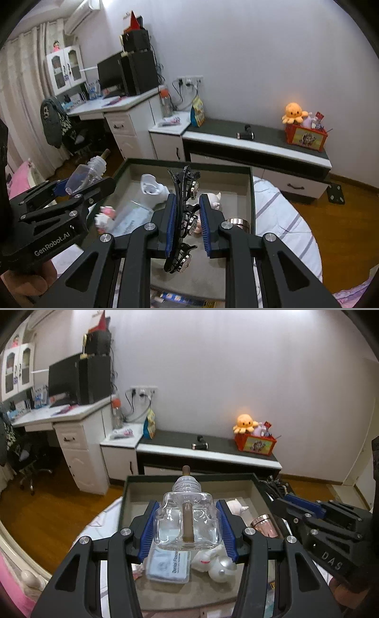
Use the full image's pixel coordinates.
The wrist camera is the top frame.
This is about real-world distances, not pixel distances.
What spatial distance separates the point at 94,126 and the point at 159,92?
3.252 feet

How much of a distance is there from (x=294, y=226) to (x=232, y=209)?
0.435 ft

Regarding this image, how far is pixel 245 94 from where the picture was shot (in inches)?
39.65

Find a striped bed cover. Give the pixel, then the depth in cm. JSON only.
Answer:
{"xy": [284, 213], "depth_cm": 22.5}

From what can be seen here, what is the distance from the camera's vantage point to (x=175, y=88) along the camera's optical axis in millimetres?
1217

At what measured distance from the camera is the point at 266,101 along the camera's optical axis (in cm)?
95.9

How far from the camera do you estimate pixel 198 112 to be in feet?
3.697

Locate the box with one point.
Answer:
(189, 163)

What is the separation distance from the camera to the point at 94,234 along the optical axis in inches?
8.41

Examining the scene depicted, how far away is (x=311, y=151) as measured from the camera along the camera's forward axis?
0.779 metres

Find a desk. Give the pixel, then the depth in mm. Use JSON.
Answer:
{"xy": [123, 104], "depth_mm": 908}

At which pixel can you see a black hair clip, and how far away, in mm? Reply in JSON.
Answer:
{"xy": [181, 220], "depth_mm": 103}

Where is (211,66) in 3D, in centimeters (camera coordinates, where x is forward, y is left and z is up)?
(97.0, -20.3, 76.1)

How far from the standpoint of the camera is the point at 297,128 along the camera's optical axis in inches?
30.60

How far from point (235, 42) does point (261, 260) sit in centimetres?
121.5

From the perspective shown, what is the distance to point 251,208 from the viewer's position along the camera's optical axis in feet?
0.704

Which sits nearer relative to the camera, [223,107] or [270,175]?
[270,175]

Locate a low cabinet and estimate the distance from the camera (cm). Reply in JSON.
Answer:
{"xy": [260, 147], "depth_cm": 88.1}

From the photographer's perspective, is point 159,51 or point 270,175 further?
point 159,51

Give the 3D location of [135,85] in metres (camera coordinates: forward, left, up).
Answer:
(0.991, 0.401, 0.609)

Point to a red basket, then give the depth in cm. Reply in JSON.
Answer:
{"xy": [305, 137], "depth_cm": 77.8}

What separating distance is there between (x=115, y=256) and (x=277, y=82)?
48.52 inches

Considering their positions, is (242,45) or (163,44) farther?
(163,44)
